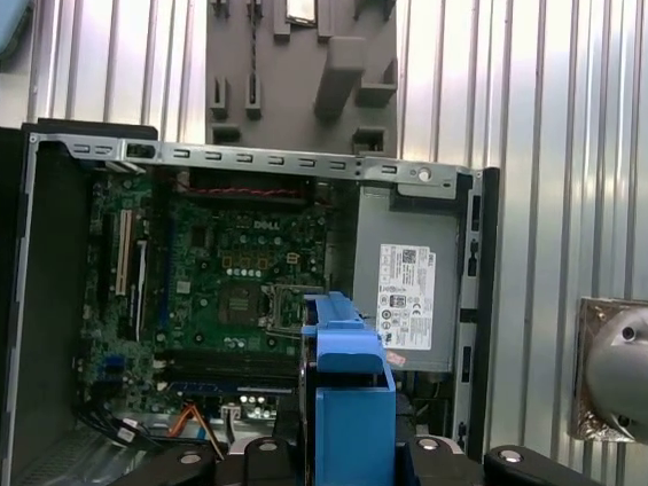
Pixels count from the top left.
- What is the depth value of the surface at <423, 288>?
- roughly 34.5cm
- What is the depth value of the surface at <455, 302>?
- roughly 34.6cm
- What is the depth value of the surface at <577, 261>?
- roughly 52.9cm
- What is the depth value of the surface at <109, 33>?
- roughly 48.1cm
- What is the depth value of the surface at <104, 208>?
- roughly 45.8cm
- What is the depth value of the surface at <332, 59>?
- roughly 35.5cm
